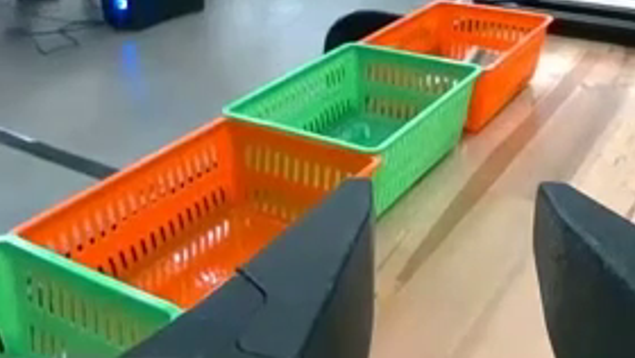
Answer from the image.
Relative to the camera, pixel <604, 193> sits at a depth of 45.8cm.
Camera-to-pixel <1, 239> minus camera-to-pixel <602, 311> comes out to 25.7cm.
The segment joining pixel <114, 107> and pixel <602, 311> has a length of 273.4cm.
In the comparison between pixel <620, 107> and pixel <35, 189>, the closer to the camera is pixel <620, 107>.
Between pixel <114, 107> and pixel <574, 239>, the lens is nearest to pixel <574, 239>.
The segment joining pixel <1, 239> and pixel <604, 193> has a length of 34.2cm.
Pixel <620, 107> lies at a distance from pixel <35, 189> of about 194.8cm.
